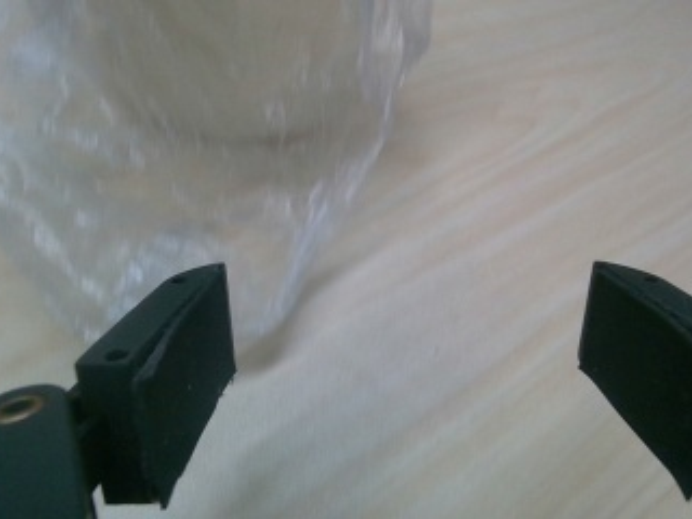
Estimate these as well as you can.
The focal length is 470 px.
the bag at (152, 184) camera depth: 193mm
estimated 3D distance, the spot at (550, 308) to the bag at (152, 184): 169mm
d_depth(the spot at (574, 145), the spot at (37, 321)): 83mm
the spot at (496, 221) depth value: 208mm
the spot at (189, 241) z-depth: 184mm
